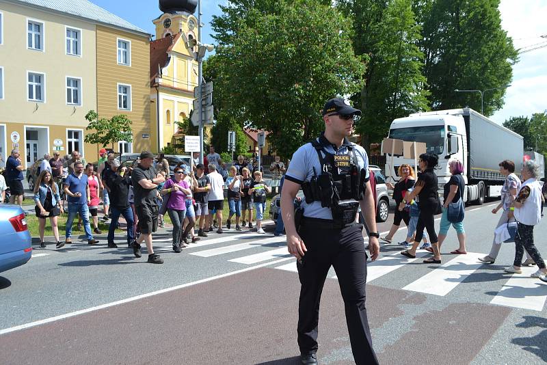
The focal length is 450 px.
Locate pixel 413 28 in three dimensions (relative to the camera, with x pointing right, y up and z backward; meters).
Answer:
(9.56, 10.54, -30.53)

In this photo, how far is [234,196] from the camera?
12.1m

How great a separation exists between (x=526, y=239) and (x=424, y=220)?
63.8 inches

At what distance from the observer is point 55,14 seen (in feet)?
97.5

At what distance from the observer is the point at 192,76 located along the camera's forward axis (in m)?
52.9

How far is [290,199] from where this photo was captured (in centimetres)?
333

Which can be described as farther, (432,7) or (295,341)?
(432,7)

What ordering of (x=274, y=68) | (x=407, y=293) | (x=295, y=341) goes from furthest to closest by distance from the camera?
1. (x=274, y=68)
2. (x=407, y=293)
3. (x=295, y=341)

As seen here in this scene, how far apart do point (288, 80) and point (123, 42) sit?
64.9 ft

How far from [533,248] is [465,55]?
107ft

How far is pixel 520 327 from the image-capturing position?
178 inches

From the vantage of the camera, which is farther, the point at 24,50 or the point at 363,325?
the point at 24,50

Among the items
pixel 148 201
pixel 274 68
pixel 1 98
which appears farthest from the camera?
pixel 1 98

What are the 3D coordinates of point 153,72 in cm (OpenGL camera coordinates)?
(-1380, 1270, -5138)

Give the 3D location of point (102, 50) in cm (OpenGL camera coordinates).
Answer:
(-1245, 965, -3259)

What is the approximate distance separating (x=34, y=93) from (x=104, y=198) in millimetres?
20734

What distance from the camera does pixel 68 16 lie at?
30.4 metres

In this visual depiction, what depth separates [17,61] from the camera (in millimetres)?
28156

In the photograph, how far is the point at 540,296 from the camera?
18.3 ft

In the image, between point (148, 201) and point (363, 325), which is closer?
point (363, 325)

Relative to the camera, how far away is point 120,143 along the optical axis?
1363 inches

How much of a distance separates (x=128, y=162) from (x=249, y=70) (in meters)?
7.31

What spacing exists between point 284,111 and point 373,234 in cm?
1763
